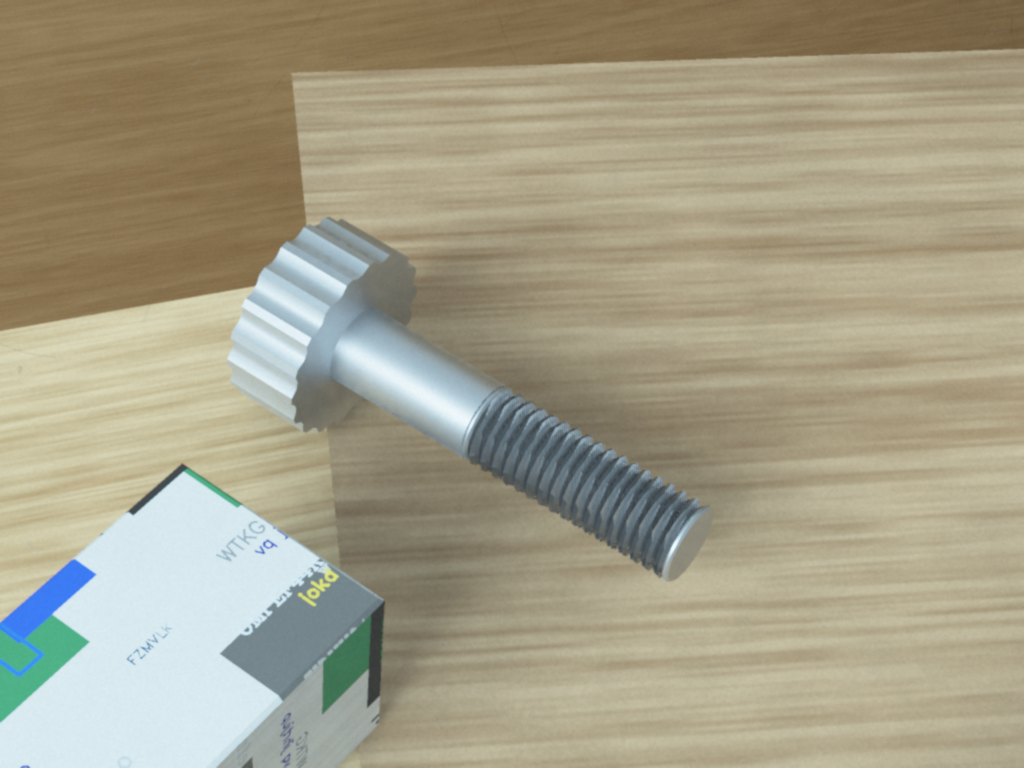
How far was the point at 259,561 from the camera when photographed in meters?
0.406

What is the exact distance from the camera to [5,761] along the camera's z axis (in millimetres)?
378

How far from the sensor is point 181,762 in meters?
0.380

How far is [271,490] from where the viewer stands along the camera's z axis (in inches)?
18.33

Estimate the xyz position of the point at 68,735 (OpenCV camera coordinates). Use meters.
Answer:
(-0.069, 0.054, 0.382)

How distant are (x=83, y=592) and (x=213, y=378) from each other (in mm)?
91

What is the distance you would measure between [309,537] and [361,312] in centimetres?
4.3

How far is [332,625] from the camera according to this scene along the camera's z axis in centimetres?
39.9

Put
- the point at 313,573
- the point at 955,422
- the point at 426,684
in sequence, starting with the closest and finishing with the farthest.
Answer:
the point at 313,573, the point at 426,684, the point at 955,422

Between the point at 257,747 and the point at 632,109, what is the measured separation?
20.2 centimetres

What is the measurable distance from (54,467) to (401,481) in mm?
66

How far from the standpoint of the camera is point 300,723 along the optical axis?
0.401m

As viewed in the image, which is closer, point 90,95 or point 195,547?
point 195,547

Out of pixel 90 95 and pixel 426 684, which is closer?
pixel 426 684

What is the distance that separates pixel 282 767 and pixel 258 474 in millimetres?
79

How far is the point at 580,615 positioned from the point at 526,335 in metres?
0.069

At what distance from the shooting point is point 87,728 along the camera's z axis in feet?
1.256

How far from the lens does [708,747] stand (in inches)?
17.10

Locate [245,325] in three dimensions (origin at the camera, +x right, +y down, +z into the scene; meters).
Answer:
(-0.049, -0.011, 0.454)

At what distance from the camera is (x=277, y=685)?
39.0cm

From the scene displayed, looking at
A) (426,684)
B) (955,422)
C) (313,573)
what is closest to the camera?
(313,573)

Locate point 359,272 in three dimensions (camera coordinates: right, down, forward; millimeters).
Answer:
(-28, -20, 452)

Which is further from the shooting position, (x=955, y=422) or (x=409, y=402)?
(x=955, y=422)
